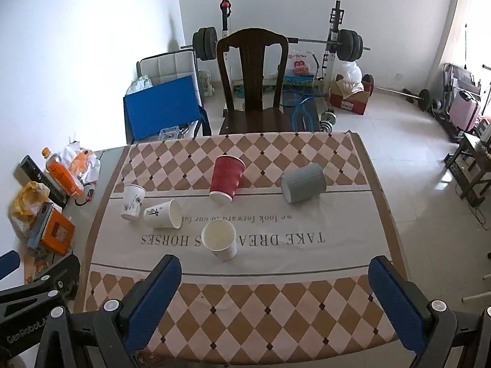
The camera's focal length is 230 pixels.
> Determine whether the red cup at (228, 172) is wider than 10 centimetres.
No.
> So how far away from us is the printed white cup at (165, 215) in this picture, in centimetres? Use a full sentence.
The distance from the camera to the printed white cup at (165, 215) is 50.6 centimetres.
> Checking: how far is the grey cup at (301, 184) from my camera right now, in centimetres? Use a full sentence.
Relative to the camera, the grey cup at (301, 184) sits at a depth of 55.8 centimetres.
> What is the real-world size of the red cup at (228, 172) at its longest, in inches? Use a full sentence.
The overall length of the red cup at (228, 172) works out to 5.1 inches.
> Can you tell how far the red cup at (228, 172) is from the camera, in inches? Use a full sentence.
From where the picture was taken, the red cup at (228, 172) is about 22.8 inches away.
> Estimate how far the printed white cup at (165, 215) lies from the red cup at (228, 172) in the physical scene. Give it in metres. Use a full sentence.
A string stretched from the red cup at (228, 172) to the printed white cup at (165, 215) would measure 0.196 metres.
